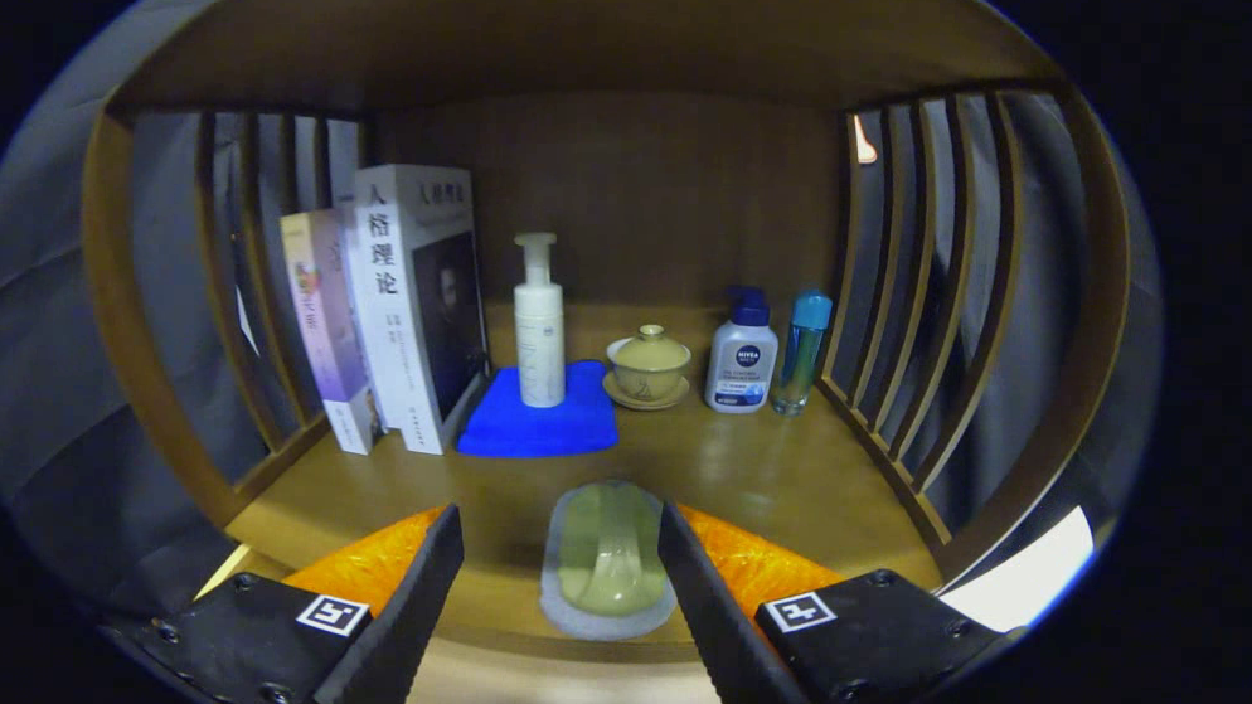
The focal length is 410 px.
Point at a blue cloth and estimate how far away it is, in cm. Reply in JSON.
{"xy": [514, 431], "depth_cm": 33.8}
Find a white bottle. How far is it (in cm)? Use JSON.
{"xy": [743, 352], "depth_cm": 35.2}
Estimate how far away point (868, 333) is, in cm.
31.5
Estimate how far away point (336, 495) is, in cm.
27.6
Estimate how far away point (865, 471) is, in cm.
27.3
